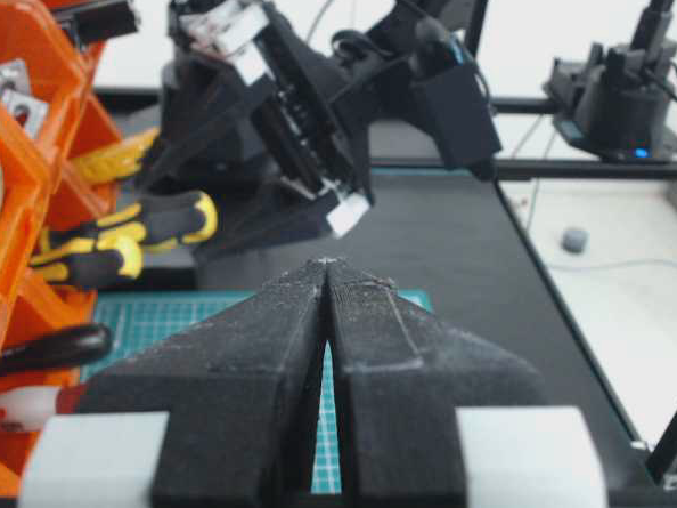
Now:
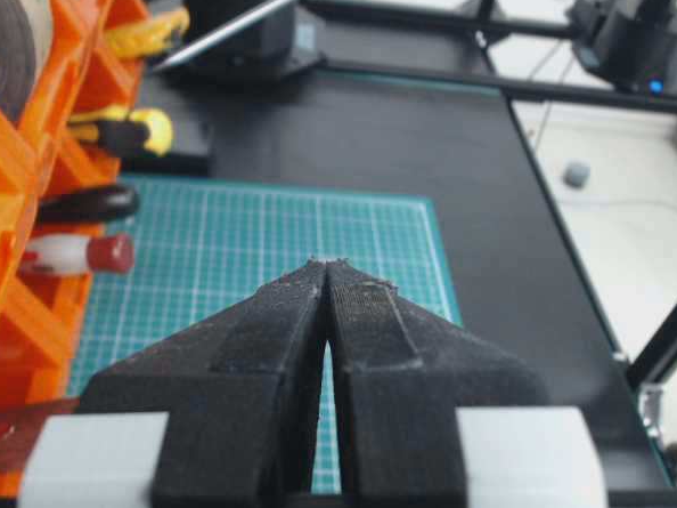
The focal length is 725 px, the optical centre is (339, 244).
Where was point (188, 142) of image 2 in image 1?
[172, 255]
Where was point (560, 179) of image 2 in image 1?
[559, 246]
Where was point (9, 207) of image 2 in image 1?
out of view
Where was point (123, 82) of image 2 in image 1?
[95, 208]
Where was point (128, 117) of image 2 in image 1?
[96, 247]
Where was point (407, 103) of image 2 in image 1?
[393, 193]
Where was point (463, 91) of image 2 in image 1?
[448, 176]
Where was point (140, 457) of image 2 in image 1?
on the gripper
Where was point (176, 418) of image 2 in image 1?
on the gripper
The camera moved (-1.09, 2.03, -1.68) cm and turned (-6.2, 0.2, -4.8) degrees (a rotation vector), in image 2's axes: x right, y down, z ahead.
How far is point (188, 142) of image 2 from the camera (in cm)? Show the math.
In image 1: (172, 255)
Lens distortion: small
Corrected for the turn = (172, 255) rotated by (6.2, -0.2, 4.8) degrees = (171, 162)
Parallax in y = 162 − 142 = 20 px
Pixels from centre = 162 − 244 = -82 px
Depth = (focal length × move down − pixels from centre × move ahead) ÷ parallax = (725 × 2.03 − (-82) × (-1.68)) ÷ 20 = (1471.75 − 137.76) ÷ 20 = 1333.99 ÷ 20 = 66.7 cm
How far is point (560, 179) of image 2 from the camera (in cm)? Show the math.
In image 1: (559, 246)
Lens distortion: small
Corrected for the turn = (559, 246) rotated by (6.2, -0.2, 4.8) degrees = (560, 186)
Parallax in y = 186 − 179 = 7 px, too small to triangulate
Depth by eye ≈ 208.9 cm
